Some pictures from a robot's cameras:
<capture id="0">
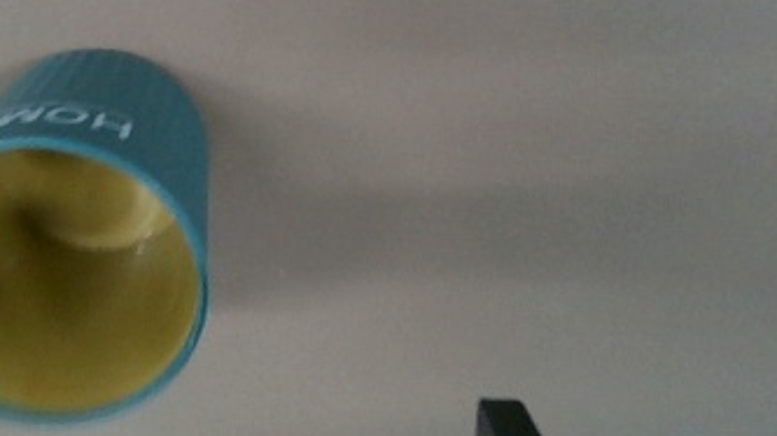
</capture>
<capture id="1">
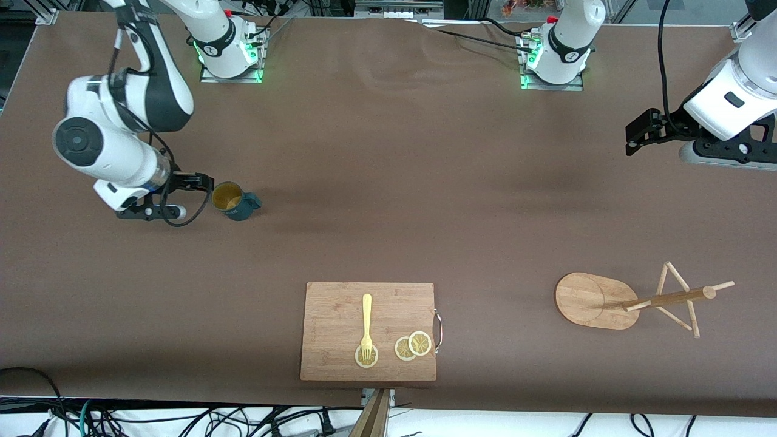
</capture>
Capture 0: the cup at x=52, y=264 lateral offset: Left: 0.06 m
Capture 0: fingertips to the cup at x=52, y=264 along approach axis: 0.14 m
